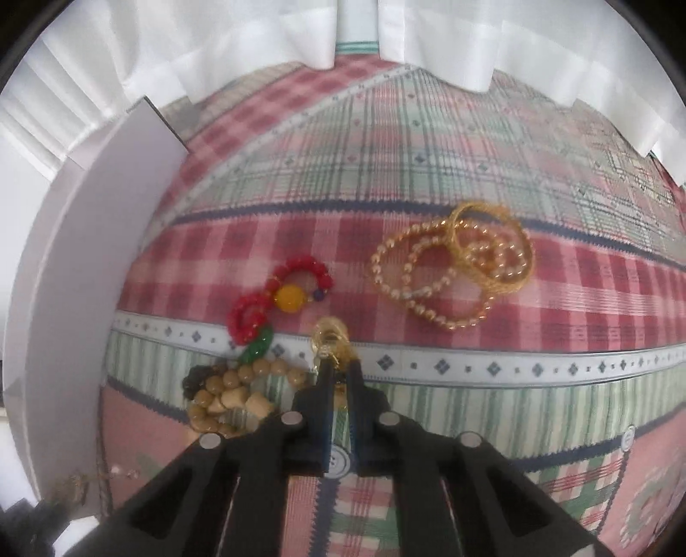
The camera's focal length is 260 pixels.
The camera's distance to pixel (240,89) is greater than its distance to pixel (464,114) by 3.2 inches.
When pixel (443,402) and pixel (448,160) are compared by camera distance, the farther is pixel (448,160).
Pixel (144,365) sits 6.9 inches from the camera.
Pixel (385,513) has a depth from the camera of 4.6 inches.
